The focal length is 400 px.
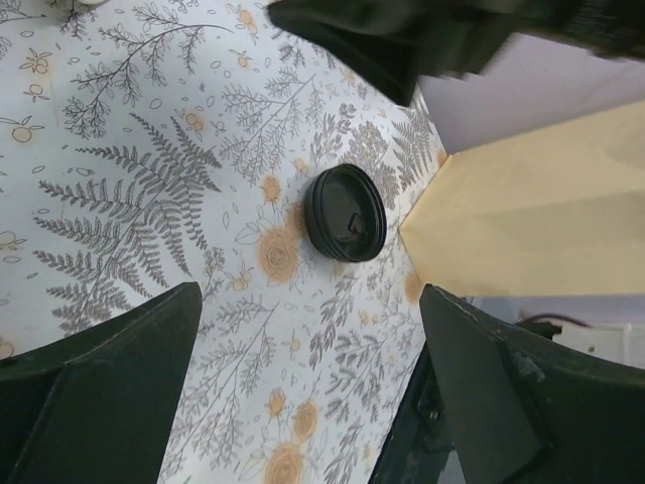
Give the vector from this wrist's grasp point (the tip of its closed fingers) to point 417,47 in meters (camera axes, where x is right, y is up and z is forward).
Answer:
(0.042, 0.095, 0.004)

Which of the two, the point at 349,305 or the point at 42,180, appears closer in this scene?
the point at 42,180

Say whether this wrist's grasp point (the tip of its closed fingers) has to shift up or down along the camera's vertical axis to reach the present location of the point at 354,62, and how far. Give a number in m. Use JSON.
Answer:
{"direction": "up", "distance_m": 0.103}

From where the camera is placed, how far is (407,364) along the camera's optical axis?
1.512 ft

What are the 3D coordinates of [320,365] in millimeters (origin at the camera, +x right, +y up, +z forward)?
(6, -107, 354)

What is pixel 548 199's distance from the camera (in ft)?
1.215

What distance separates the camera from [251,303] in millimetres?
306

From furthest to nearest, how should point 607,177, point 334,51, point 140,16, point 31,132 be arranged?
point 607,177, point 140,16, point 31,132, point 334,51

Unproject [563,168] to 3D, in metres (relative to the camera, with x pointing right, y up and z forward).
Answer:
(0.257, 0.079, 0.404)

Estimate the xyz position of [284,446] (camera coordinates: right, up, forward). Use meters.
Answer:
(-0.024, -0.160, 0.314)

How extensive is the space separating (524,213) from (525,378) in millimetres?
349

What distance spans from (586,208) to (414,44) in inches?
11.24

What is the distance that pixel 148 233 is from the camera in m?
0.252

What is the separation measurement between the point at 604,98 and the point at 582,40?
1.553ft

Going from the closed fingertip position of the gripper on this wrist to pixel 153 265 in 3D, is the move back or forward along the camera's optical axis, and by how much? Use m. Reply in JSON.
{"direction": "forward", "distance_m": 0.103}

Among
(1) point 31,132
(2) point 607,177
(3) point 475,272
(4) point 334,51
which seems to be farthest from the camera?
(3) point 475,272

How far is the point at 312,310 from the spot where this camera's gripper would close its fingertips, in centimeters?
20.9

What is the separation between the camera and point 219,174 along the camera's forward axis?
297 mm

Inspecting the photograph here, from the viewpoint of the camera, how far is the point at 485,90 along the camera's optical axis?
552mm

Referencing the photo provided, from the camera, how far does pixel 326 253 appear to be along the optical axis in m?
0.358

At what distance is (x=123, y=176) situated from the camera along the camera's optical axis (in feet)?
0.800

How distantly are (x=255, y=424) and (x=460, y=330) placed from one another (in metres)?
0.233

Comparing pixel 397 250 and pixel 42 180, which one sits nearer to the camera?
pixel 42 180

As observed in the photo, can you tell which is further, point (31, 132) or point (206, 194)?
point (206, 194)

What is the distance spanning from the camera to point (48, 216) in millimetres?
212

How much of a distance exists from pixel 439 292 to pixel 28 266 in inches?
8.01

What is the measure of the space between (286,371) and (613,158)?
0.365 meters
